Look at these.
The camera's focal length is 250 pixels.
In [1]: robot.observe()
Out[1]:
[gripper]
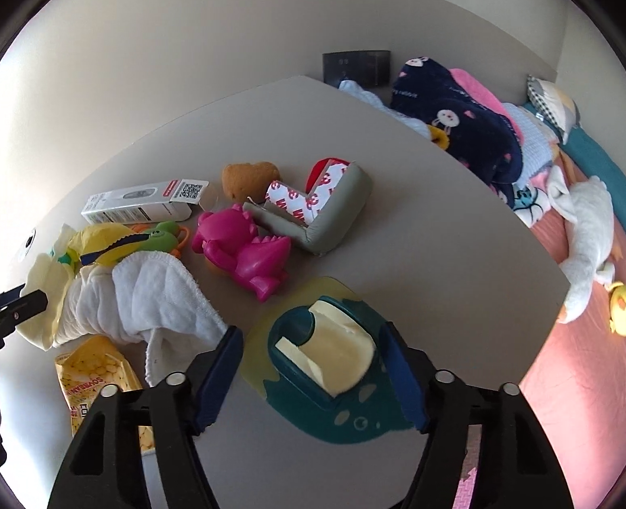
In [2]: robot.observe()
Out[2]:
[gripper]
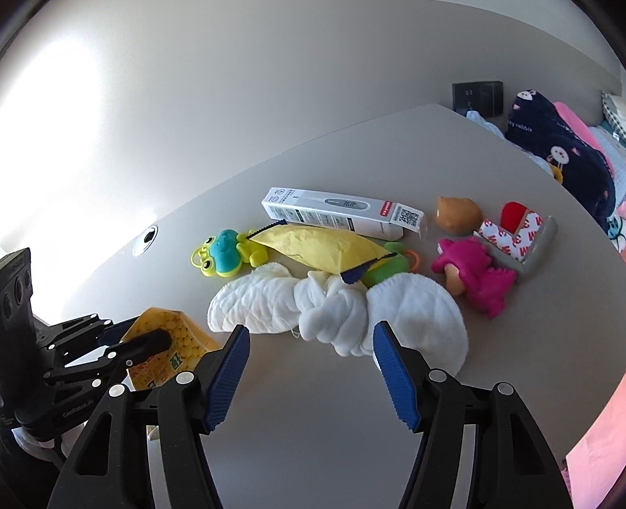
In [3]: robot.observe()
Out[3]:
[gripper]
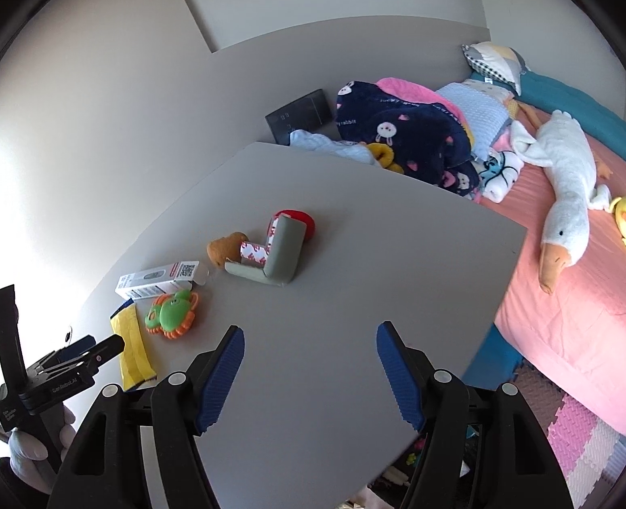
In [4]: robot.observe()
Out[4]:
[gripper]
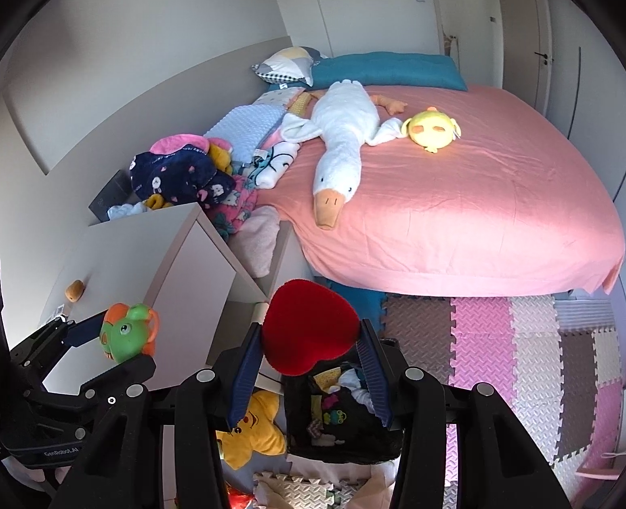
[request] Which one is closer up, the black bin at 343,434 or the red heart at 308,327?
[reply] The red heart
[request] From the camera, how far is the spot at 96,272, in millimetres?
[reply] Roughly 334 millimetres
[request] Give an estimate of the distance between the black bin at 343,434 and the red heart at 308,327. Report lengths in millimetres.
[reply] Roughly 806 millimetres
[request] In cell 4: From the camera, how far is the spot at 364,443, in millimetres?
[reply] Roughly 582 millimetres
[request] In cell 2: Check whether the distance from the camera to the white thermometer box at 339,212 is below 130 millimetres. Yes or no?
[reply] No
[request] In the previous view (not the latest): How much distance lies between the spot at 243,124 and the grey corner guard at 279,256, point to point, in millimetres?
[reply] Roughly 382 millimetres
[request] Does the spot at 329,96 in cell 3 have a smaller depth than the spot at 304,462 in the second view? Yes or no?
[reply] No
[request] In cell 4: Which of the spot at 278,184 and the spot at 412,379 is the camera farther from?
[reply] The spot at 278,184
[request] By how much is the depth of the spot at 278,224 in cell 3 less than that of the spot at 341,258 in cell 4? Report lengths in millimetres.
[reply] 637 millimetres
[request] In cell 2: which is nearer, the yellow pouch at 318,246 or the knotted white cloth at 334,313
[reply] The knotted white cloth
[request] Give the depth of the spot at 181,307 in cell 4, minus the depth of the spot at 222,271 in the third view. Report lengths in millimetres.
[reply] 77 millimetres
